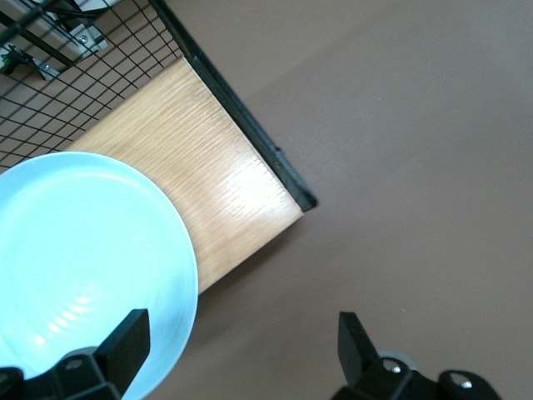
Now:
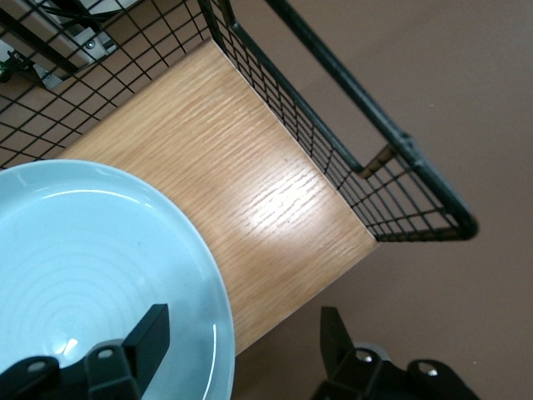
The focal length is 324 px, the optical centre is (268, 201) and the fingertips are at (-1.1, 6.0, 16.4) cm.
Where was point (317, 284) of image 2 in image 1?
[259, 241]
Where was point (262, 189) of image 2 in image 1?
[221, 173]
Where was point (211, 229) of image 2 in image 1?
[183, 202]
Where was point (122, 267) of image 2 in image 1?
[120, 231]
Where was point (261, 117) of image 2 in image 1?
[220, 119]
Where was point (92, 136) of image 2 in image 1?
[93, 132]
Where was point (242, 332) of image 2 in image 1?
[206, 275]
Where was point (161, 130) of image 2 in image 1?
[146, 128]
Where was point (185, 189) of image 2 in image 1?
[164, 173]
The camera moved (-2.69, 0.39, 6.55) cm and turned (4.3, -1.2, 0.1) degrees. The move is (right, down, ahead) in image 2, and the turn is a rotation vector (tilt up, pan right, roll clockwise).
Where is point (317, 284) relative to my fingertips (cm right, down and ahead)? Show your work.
In image 1: (259, 241)
Lens distortion: small
Corrected for the turn = (259, 241) rotated by (-4.3, 1.2, -0.1) degrees = (266, 266)
Disparity in x = 266 − 317 = -51 px
Pixels from centre = 266 − 268 = -2 px
Depth = (focal length × move right − pixels from centre × move ahead) ÷ disparity = (324 × (-2.69) − (-2) × 6.55) ÷ (-51) = (-871.56 − (-13.1)) ÷ (-51) = -858.46 ÷ (-51) = 16.8 cm
Right of the camera = (x − centre x) × depth ÷ focal length = (317 − 268) × 16.8 ÷ 324 = 2.5 cm
Down from the camera = (y − centre y) × depth ÷ focal length = (284 − 201) × 16.8 ÷ 324 = 4.3 cm
Offset = (right, down, depth) − fingertips = (2.5, 4.3, 16.8) − (-1.1, 6.0, 16.4) = (3.6, -1.7, 0.4) cm
Is that point where the fingertips would close? maybe
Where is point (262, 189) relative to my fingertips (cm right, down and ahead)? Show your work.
In image 1: (221, 173)
Lens distortion: small
Corrected for the turn = (221, 173) rotated by (-4.3, 1.2, -0.1) degrees = (228, 198)
Disparity in x = 228 − 262 = -34 px
Pixels from centre = 228 − 268 = -40 px
Depth = (focal length × move right − pixels from centre × move ahead) ÷ disparity = (324 × (-2.69) − (-40) × 6.55) ÷ (-34) = (-871.56 − (-262)) ÷ (-34) = -609.56 ÷ (-34) = 17.9 cm
Right of the camera = (x − centre x) × depth ÷ focal length = (262 − 268) × 17.9 ÷ 324 = -0.3 cm
Down from the camera = (y − centre y) × depth ÷ focal length = (189 − 201) × 17.9 ÷ 324 = -0.7 cm
Offset = (right, down, depth) − fingertips = (-0.3, -0.7, 17.9) − (-1.1, 6.0, 16.4) = (0.8, -6.7, 1.5) cm
Is that point where the fingertips would close? no
